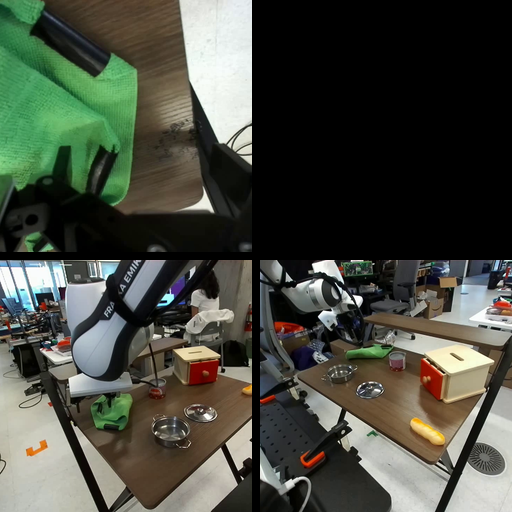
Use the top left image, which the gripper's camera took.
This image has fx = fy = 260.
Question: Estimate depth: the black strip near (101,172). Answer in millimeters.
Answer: Roughly 205 mm.

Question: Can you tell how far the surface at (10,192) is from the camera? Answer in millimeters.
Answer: Approximately 98 mm.

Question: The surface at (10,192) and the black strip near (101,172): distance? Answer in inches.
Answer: 4.3 in

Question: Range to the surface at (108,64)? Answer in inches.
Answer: I'd estimate 6.4 in.

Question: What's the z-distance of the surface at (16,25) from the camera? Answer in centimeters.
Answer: I'd estimate 13.7 cm.

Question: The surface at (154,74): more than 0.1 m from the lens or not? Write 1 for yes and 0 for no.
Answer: 1

